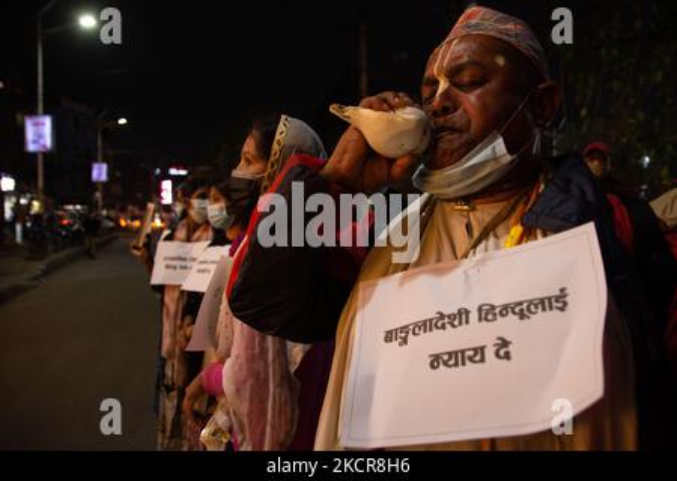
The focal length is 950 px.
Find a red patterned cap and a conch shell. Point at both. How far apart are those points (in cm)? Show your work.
Red patterned cap: at (501, 32), depth ≈ 156.4 cm
Conch shell: at (390, 128), depth ≈ 144.2 cm
Offset in the image plane ≈ 25.8 cm
Depth offset = 156.4 - 144.2 = 12.2 cm
Total distance = sqrt(offset in the image plane^2 + depth offset^2) = sqrt(25.8^2 + 12.2^2) = 28.5 cm
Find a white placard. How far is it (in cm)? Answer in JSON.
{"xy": [479, 344], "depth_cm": 135.2}
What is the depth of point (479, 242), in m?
1.55
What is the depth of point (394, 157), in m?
1.48
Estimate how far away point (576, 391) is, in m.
1.27
